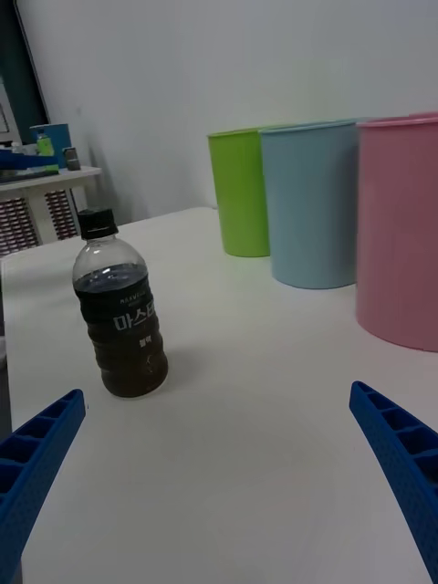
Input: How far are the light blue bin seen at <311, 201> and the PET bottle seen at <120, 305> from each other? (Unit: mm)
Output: 294 millimeters
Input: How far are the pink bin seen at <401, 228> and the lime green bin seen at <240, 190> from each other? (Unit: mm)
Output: 344 millimeters
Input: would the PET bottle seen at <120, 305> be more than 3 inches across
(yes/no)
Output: no
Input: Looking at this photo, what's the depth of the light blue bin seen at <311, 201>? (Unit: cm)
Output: 47.1 centimeters
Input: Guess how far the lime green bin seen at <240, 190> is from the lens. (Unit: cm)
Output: 62.8 centimeters
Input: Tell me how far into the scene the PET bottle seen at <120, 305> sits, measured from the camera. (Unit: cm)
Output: 31.1 centimeters
